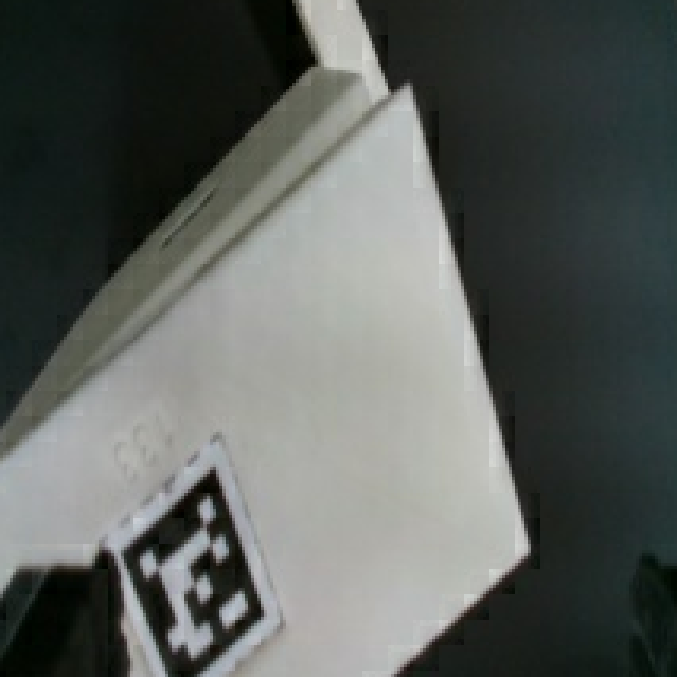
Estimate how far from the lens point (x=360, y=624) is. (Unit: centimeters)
I'd say 10.0 centimeters.
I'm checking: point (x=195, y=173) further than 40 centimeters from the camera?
no
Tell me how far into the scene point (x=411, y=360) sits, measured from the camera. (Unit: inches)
Estimated at 3.7 inches.
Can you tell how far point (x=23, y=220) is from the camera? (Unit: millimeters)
About 240 millimeters from the camera.
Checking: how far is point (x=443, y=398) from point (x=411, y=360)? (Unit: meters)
The distance is about 0.008 meters.
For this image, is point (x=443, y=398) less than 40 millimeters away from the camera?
no
